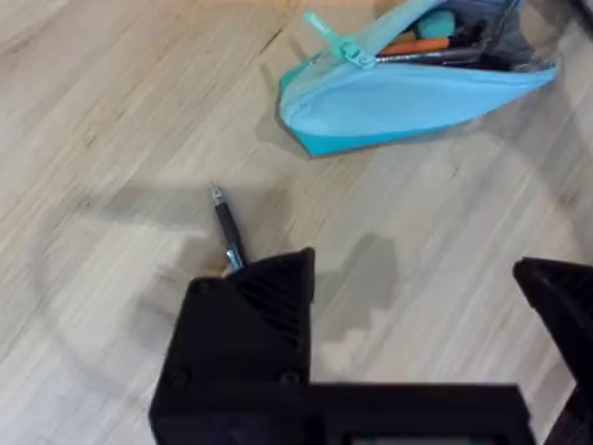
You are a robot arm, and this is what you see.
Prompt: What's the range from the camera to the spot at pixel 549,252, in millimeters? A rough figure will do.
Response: 453 mm

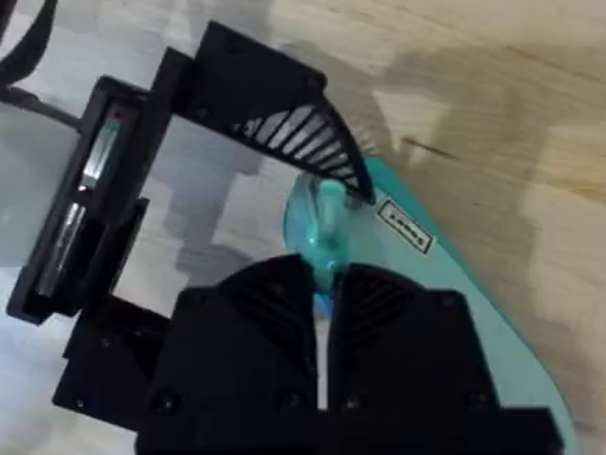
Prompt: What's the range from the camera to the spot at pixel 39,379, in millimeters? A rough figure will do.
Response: 394 mm

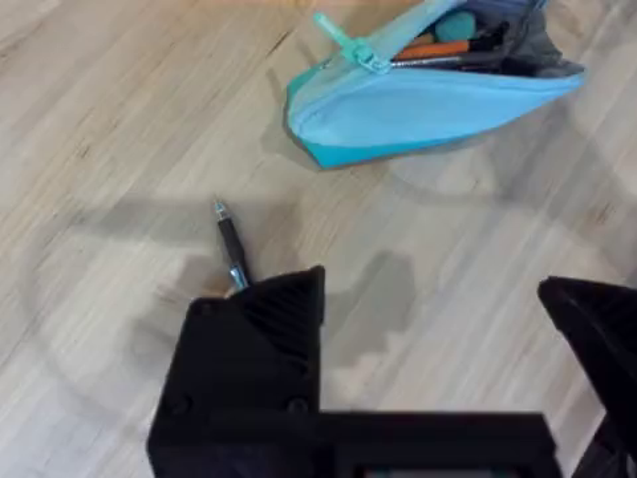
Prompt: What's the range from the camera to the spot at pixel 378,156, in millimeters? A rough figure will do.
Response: 404 mm

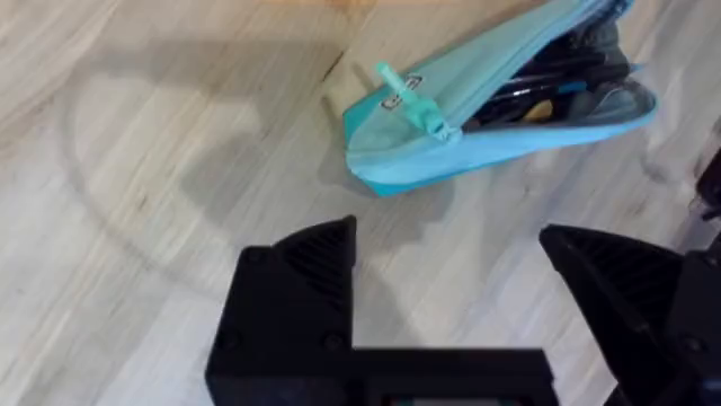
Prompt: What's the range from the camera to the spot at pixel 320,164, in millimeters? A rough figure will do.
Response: 330 mm

